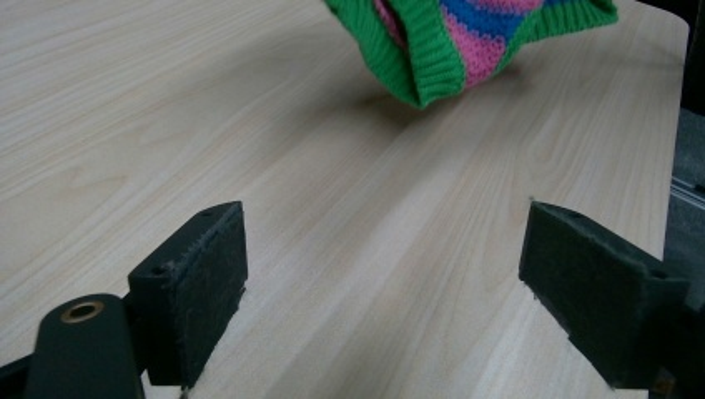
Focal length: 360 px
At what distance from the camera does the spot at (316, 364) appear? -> 13.4 centimetres
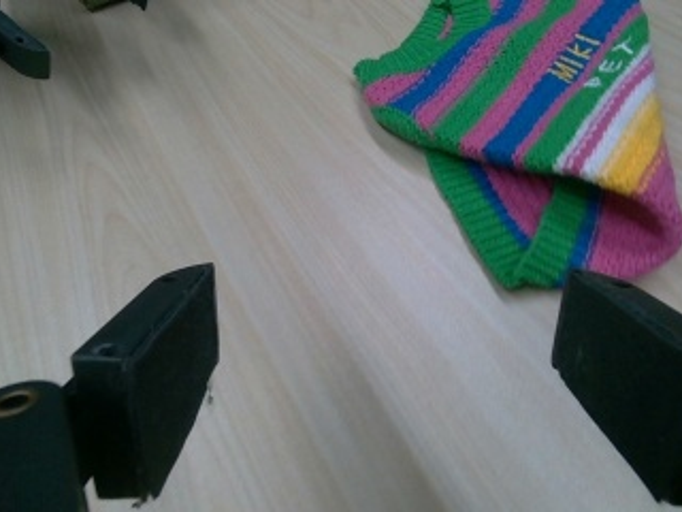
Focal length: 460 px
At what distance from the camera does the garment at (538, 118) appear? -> 21.9 centimetres
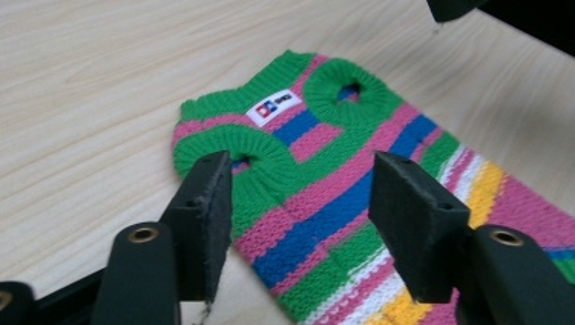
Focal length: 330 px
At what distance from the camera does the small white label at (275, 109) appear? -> 20.9 centimetres
